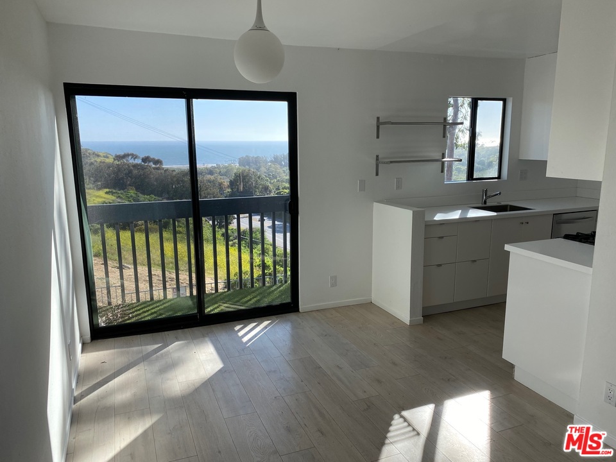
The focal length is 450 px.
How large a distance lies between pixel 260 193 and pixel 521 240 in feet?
8.41

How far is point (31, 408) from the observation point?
175cm

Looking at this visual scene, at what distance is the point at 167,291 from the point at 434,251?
2.40m

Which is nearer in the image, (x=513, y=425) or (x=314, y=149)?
(x=513, y=425)

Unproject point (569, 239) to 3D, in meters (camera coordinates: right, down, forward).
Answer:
(1.80, 0.06, 3.12)

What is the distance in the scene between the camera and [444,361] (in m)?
3.34

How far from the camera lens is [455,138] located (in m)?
4.84

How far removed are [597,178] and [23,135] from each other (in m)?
2.88

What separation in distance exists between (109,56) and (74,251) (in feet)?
4.99

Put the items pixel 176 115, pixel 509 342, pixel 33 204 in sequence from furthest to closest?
pixel 176 115, pixel 509 342, pixel 33 204

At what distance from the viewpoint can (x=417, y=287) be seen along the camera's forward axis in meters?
4.00

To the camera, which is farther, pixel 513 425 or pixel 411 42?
pixel 411 42

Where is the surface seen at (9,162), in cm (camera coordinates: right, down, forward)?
(-117, -27, 178)

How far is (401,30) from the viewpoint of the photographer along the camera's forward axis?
11.2ft

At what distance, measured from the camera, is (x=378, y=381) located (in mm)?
3082

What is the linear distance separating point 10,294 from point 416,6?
267cm

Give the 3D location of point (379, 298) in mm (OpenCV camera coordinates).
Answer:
(708, 670, 4492)

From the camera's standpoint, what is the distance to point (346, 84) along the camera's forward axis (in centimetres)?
414

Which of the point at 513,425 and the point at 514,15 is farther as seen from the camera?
the point at 514,15

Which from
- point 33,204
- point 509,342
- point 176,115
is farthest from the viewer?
point 176,115

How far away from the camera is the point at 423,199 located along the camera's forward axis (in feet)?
15.2

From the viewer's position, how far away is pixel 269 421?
8.66ft

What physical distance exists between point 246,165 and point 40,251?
203cm
